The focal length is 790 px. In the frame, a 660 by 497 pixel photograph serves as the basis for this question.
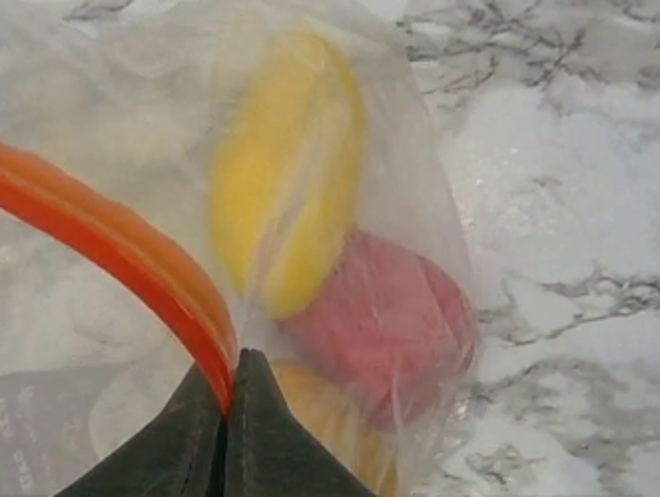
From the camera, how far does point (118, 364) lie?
1.236ft

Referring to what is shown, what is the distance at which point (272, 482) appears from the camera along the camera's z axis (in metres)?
0.085

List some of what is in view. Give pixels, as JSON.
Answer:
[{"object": "orange-red zipper", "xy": [72, 212]}]

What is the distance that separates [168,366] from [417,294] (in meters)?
0.125

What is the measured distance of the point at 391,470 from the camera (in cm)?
36.0

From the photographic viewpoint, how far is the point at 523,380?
0.377 meters

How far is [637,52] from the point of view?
1.273ft

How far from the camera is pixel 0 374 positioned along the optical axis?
37.6cm

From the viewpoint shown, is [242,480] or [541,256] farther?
[541,256]

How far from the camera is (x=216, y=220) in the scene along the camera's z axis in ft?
1.101

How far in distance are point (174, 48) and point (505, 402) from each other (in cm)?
23.5

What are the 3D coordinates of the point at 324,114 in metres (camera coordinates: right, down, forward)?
(-0.003, -0.060, 0.357)

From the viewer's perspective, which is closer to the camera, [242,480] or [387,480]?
[242,480]

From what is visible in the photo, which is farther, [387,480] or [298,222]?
[387,480]

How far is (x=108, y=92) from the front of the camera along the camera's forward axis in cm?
38.5

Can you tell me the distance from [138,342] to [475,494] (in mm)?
177

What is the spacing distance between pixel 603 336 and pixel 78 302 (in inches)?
9.96

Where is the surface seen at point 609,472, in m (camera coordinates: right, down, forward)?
(0.130, 0.105, 0.375)
